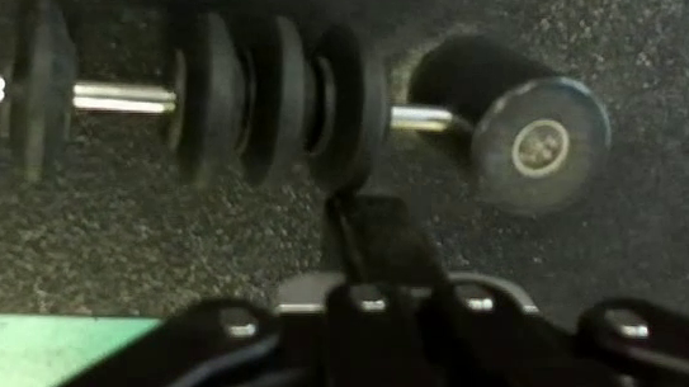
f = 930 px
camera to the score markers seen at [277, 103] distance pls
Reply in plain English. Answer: From where the picture was taken, the score markers seen at [277, 103] is about 16.1 centimetres away.
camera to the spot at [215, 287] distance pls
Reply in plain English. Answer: From where the picture was taken, the spot at [215, 287] is about 20.2 centimetres away.
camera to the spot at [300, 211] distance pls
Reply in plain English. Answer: From where the picture was taken, the spot at [300, 211] is about 20.2 centimetres away.
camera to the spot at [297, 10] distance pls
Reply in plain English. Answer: From where the picture was taken, the spot at [297, 10] is about 18.4 centimetres away.
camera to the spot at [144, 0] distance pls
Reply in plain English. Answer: From where the picture was taken, the spot at [144, 0] is about 17.2 centimetres away.
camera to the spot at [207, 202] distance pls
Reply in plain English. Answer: From where the picture was taken, the spot at [207, 202] is about 19.3 centimetres away.
